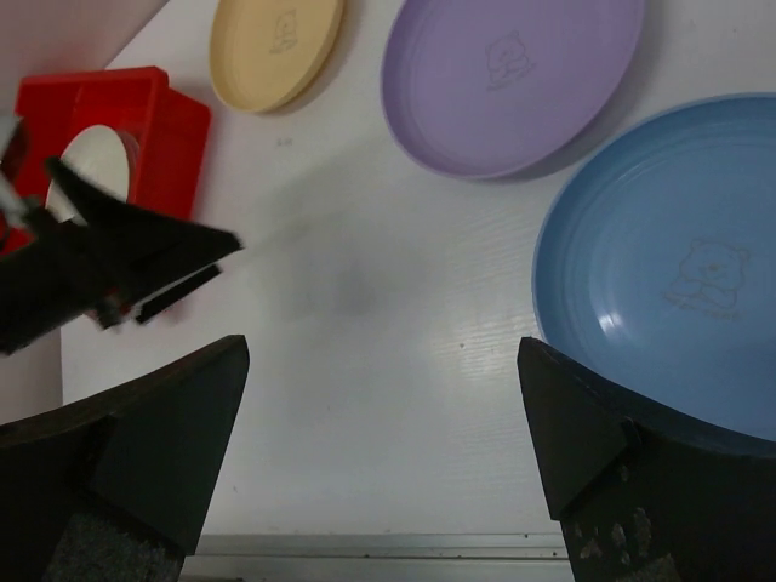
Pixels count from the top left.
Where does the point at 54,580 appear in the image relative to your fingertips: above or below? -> below
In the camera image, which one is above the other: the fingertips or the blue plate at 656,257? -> the blue plate at 656,257
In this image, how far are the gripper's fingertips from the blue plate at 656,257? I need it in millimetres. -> approx. 218 mm
